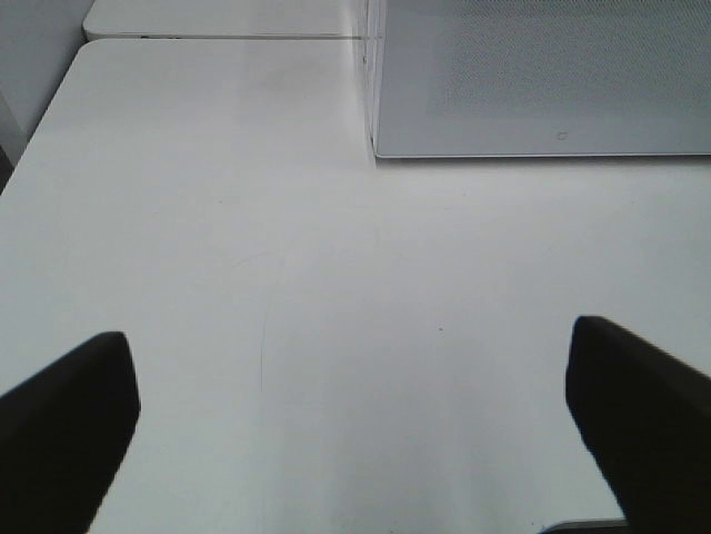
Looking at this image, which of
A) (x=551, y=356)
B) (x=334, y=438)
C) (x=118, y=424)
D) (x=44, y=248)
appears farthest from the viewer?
(x=44, y=248)

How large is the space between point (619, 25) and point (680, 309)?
8.94 inches

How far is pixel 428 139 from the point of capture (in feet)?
1.68

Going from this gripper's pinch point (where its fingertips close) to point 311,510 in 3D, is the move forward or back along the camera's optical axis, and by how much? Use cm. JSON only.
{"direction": "forward", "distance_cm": 21.0}

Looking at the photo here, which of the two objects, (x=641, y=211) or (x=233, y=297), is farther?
(x=641, y=211)

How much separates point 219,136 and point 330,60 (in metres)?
0.18

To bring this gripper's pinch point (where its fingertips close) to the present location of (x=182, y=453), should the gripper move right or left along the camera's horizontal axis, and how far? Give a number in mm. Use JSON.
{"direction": "left", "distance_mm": 109}

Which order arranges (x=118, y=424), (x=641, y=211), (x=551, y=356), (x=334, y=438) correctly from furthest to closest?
(x=641, y=211)
(x=551, y=356)
(x=334, y=438)
(x=118, y=424)

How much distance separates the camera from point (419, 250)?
466 mm

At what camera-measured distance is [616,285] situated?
443 millimetres

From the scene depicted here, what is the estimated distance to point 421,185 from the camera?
518 mm

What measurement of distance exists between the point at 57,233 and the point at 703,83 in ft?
1.88

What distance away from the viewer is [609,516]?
13.04 inches

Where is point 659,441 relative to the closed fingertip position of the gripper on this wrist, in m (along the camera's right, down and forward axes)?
(0.051, 0.001, -0.029)

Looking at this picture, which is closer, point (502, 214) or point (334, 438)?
point (334, 438)

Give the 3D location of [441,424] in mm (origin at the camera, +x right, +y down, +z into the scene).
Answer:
(59, 121, 367)

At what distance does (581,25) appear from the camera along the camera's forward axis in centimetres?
43.4

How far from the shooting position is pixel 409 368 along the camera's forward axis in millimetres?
393

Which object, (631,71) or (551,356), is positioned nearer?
(551,356)

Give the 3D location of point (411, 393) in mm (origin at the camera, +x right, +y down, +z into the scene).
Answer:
(40, 104, 381)

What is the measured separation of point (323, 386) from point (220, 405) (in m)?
0.07

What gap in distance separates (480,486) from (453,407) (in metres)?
0.05

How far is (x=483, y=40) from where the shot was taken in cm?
44.1

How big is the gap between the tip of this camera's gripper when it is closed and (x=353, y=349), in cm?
28.6

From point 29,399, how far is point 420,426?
1.011ft

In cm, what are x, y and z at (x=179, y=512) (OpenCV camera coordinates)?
(-10.3, 16.0, 32.9)

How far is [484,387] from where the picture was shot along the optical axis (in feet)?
1.26
